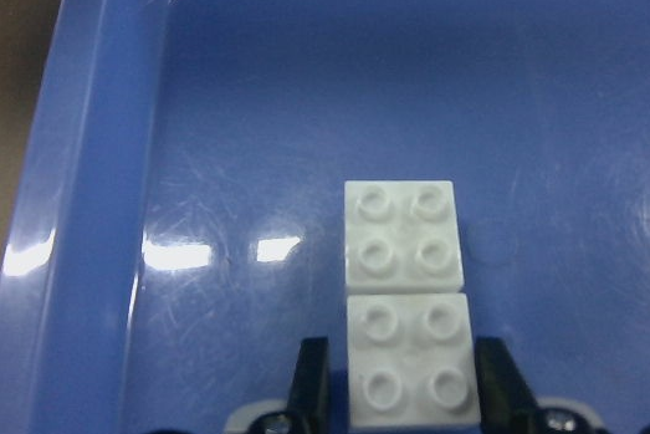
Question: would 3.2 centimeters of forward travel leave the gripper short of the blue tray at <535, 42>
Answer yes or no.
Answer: yes

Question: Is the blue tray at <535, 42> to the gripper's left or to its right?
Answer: Right, judging by the image.

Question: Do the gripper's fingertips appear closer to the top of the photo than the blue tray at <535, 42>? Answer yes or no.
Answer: No.

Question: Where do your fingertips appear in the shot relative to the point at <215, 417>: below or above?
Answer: In the shot, the fingertips are above the point at <215, 417>.

